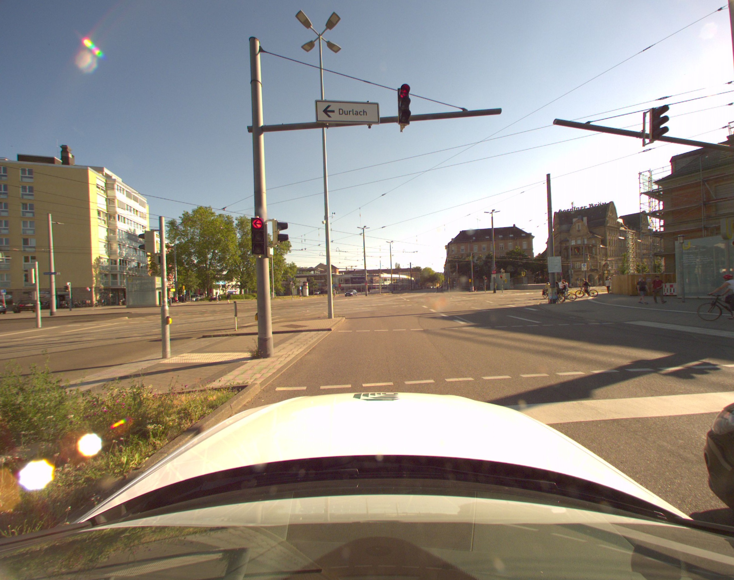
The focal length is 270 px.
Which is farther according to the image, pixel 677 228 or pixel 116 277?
pixel 116 277

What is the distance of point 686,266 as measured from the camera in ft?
64.3

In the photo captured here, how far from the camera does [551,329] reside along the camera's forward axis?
10018 millimetres

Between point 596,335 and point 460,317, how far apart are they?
21.0 ft

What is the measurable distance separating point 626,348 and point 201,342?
11904 millimetres

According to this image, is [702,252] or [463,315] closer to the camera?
[463,315]

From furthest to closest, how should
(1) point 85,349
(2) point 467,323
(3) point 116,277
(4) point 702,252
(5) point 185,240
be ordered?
(5) point 185,240
(3) point 116,277
(4) point 702,252
(2) point 467,323
(1) point 85,349

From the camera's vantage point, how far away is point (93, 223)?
46.0 m

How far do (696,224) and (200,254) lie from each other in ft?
231

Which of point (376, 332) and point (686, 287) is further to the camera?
point (686, 287)

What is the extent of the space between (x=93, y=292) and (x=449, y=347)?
61.5 meters

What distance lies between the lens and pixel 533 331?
9590mm

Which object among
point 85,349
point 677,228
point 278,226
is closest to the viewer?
point 278,226

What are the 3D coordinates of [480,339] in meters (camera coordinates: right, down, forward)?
(3.29, 1.53, 8.32)

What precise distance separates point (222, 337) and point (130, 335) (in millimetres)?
4900

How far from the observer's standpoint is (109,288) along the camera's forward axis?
49613 mm

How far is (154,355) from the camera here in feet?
23.8

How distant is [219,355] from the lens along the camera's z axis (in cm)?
676

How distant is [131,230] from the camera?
181ft

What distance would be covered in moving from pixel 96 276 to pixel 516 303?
207 feet

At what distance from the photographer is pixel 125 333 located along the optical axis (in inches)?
460

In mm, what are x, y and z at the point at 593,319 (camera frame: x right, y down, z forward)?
(10538, 1455, 13065)

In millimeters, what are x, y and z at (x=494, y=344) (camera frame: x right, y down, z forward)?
(3331, 1512, 7500)
